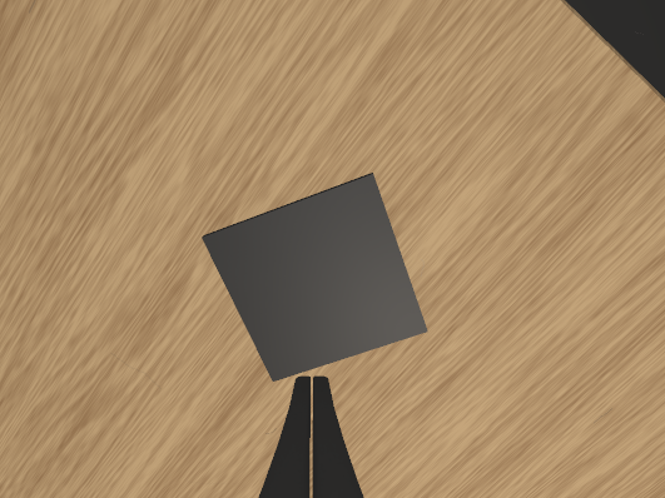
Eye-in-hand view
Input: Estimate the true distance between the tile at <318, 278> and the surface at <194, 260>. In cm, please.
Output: about 5.9 cm
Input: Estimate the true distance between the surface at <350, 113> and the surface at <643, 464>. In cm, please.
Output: about 25.1 cm
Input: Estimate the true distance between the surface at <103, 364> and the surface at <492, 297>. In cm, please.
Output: about 19.8 cm
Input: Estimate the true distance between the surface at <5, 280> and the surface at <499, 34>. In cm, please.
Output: about 24.7 cm
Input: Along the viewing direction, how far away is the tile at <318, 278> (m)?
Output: about 0.203 m
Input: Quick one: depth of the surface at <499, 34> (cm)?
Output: about 17.3 cm
